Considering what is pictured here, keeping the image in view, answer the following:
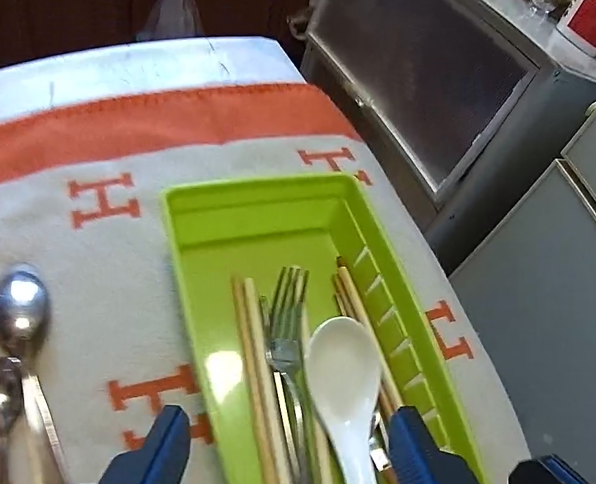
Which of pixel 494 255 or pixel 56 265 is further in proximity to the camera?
pixel 494 255

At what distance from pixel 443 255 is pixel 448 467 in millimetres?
751

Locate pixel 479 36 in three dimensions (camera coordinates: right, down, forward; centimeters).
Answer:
(27.0, -31.9, 54.8)

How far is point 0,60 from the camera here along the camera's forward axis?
690 mm

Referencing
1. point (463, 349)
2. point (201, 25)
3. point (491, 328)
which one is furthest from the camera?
point (201, 25)

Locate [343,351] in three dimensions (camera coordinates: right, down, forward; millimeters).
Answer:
(24, 56, 213)

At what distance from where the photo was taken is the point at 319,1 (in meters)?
0.89

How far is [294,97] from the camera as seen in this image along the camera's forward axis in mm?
378

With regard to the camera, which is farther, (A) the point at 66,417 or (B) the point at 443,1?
(B) the point at 443,1

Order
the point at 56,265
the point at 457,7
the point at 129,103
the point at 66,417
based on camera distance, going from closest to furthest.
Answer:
the point at 66,417
the point at 56,265
the point at 129,103
the point at 457,7

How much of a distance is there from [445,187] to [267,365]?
1.768 ft

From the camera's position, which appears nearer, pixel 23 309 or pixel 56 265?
pixel 23 309

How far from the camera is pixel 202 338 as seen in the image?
0.22m

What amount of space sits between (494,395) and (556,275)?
0.36 meters

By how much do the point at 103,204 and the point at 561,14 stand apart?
761mm

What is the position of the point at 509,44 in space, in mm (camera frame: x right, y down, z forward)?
(295, -290, 502)

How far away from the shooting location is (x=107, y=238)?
0.25m

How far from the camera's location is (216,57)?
0.41 m

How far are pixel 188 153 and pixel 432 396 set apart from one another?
0.23m

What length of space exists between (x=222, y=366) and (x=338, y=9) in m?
0.87

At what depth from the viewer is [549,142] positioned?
547 mm

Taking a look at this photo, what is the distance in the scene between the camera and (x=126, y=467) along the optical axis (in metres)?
0.08

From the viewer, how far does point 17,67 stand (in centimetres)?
34.8
